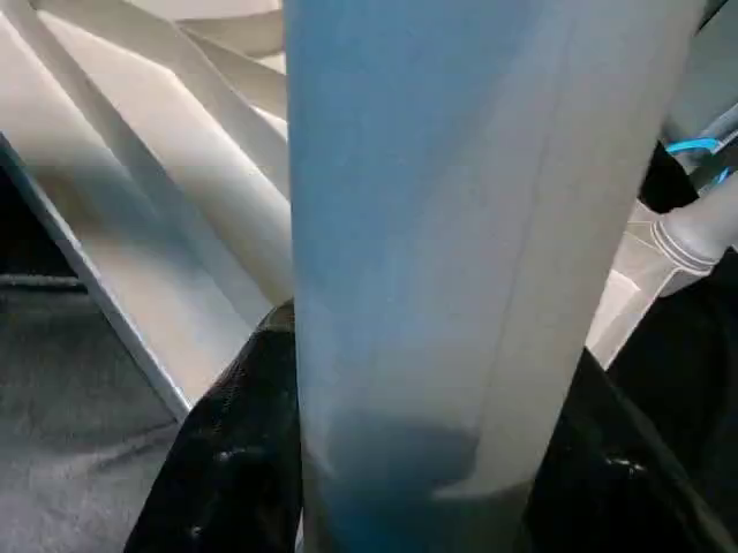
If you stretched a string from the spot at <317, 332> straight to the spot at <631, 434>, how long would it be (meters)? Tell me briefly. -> About 0.048 m, straight-line.
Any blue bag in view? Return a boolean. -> false
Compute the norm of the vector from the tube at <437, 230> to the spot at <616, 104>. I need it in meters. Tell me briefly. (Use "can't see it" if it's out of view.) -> 0.023 m or so.
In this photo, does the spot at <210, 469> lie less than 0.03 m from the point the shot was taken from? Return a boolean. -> false
